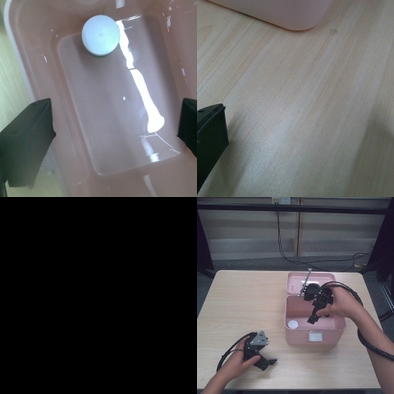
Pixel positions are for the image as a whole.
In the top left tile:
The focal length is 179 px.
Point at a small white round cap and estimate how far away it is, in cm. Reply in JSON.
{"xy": [101, 34], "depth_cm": 18.6}
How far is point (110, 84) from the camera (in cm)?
24.5
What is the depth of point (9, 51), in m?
0.241
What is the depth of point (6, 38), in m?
0.239
